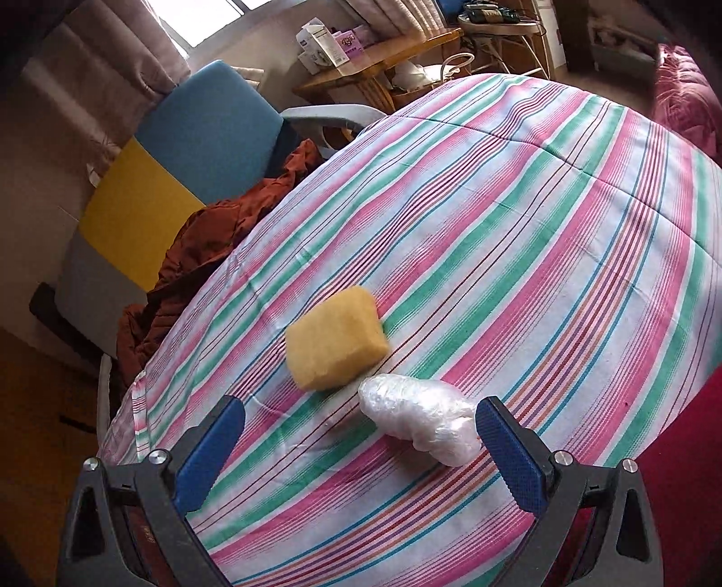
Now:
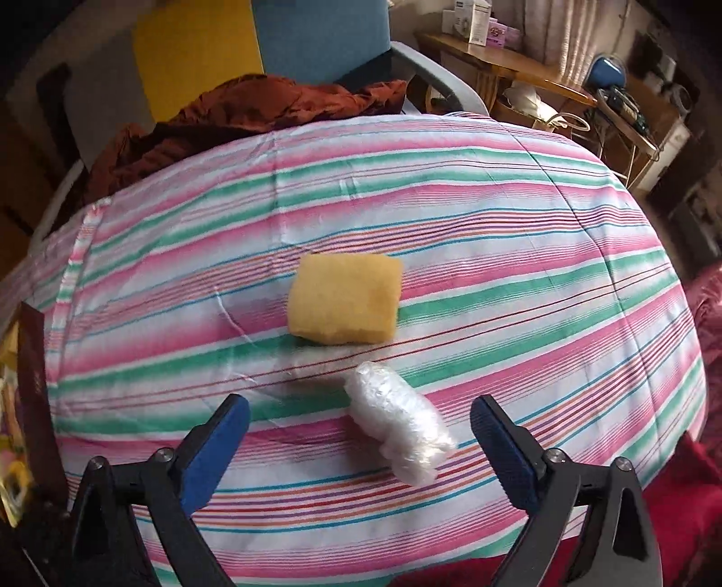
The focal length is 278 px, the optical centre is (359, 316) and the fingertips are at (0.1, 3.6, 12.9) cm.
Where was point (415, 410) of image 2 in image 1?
[416, 394]
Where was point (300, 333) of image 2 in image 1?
[309, 386]
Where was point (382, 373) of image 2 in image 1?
[377, 380]
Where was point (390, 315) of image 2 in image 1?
[366, 332]
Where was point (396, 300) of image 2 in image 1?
[368, 317]
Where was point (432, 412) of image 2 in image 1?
[437, 388]
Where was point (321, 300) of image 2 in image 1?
[308, 352]
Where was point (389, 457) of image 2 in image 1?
[422, 448]
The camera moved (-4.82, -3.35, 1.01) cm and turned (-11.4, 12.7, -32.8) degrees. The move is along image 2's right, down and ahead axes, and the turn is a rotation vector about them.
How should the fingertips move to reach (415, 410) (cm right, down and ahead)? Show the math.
Same point in image 1: (416, 394)
Lens distortion: small
With the camera's turn undone = (416, 394) rotated by (11.4, -12.7, 32.8) degrees = (322, 340)
Disparity in x = 322 − 415 = -93 px
Pixels from centre = 322 − 359 = -37 px
Depth = (focal length × move right − pixels from centre × move ahead) ÷ disparity = (278 × (-4.82) − (-37) × 1.01) ÷ (-93) = (-1339.96 − (-37.37)) ÷ (-93) = -1302.59 ÷ (-93) = 14.0 cm
Right of the camera ≈ 3.0 cm
Down from the camera ≈ 5.0 cm
From the fingertips = (right, down, depth) − fingertips = (3.0, 5.0, 14.0) − (0.1, 3.6, 12.9) = (2.9, 1.4, 1.1) cm
Between the fingers? maybe
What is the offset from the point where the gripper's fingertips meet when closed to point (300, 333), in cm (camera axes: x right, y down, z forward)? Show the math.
Same point in image 1: (309, 386)
Lens distortion: small
With the camera's turn undone = (309, 386) rotated by (11.4, -12.7, 32.8) degrees = (230, 277)
Disparity in x = 230 − 300 = -70 px
Pixels from centre = 230 − 359 = -129 px
Depth = (focal length × move right − pixels from centre × move ahead) ÷ disparity = (278 × (-4.82) − (-129) × 1.01) ÷ (-70) = (-1339.96 − (-130.29)) ÷ (-70) = -1209.67 ÷ (-70) = 17.3 cm
Right of the camera = (x − centre x) × depth ÷ focal length = (300 − 359) × 17.3 ÷ 278 = -3.7 cm
Down from the camera = (y − centre y) × depth ÷ focal length = (333 − 316) × 17.3 ÷ 278 = 1.1 cm
From the fingertips = (right, down, depth) − fingertips = (-3.7, 1.1, 17.3) − (0.1, 3.6, 12.9) = (-3.8, -2.5, 4.4) cm
Between the fingers? no
